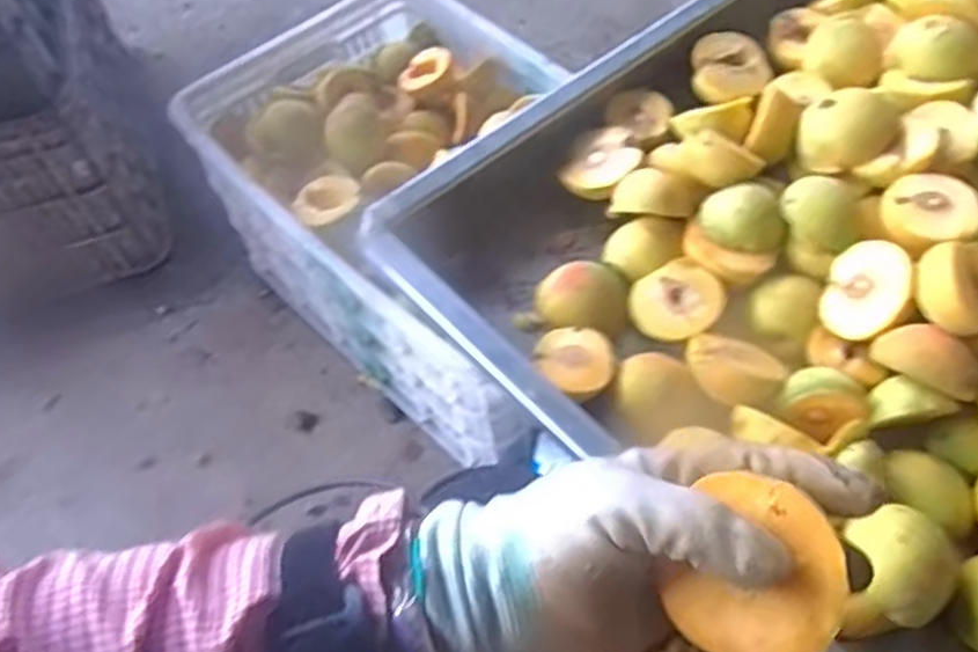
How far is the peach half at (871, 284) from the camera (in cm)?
53.9
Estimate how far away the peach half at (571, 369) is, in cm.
53.8
